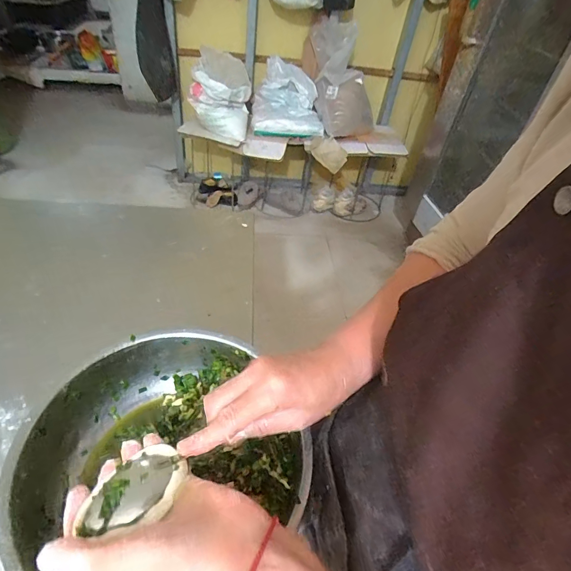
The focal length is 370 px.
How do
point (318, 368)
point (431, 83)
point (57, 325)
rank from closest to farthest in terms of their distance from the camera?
point (318, 368) < point (57, 325) < point (431, 83)

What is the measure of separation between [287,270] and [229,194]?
639 millimetres

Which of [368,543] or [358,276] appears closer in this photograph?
[368,543]

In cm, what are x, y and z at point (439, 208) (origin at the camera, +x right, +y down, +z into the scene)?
(68.9, -34.5, 167.6)

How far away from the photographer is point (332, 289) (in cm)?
175.4

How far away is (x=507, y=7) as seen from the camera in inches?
46.67

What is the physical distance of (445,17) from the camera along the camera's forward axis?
166.4 cm

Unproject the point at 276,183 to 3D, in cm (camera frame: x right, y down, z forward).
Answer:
(-5.6, -61.7, 226.1)

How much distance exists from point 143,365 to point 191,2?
1733 millimetres

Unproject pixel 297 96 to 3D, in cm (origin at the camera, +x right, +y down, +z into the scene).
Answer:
(5.8, -90.5, 178.8)

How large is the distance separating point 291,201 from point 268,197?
0.473 ft

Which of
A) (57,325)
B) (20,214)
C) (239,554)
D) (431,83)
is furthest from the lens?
(431,83)

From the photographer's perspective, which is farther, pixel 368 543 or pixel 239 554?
pixel 368 543

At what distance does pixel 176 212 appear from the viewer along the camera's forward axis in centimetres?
73.4

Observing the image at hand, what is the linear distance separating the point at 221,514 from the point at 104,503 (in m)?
0.09

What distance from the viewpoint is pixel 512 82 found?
1338 mm

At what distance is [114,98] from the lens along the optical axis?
2.44m

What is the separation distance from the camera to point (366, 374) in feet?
1.05

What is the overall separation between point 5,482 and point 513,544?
360 mm

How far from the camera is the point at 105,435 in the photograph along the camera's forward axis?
0.41 m

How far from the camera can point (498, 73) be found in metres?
1.31

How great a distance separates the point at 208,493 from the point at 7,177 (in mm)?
2570
